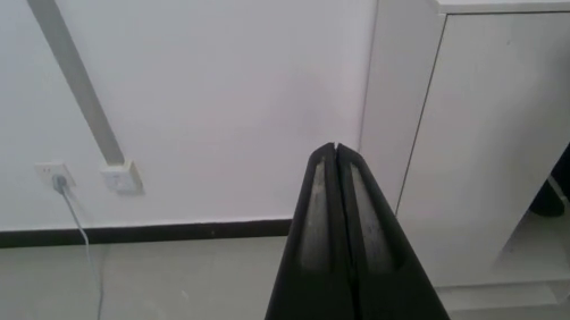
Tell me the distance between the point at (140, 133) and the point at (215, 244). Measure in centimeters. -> Estimated: 35.0 cm.
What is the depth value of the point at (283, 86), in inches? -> 26.5 in, roughly.
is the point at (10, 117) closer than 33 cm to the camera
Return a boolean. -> False
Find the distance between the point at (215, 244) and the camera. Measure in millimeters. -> About 944 mm.
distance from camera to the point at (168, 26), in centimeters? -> It's about 60.1 cm away.
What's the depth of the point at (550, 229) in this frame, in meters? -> I'd estimate 0.799 m.
